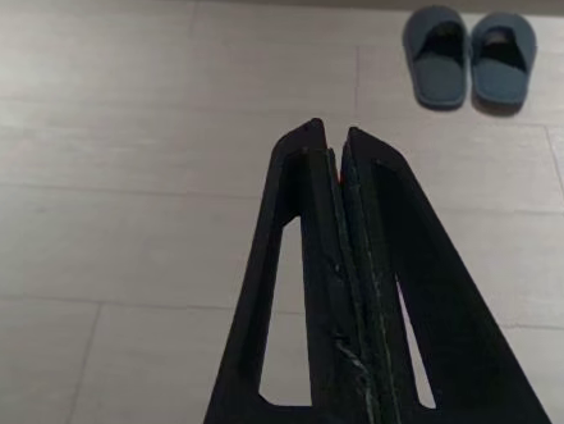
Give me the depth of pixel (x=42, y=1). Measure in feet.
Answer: I'd estimate 4.9 ft.
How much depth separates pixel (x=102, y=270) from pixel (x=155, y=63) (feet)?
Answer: 1.1 ft behind.
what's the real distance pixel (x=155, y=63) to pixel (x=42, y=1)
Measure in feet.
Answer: approx 1.0 ft
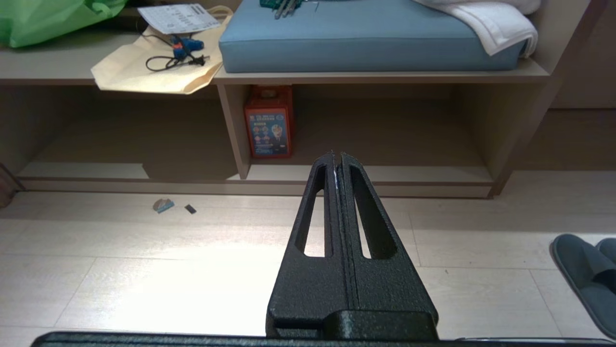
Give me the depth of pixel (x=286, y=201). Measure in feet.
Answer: I'd estimate 3.4 ft.
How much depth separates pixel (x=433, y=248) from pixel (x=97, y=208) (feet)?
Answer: 0.5 ft behind.
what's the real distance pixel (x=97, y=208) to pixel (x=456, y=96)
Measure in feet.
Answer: approx 4.5 ft
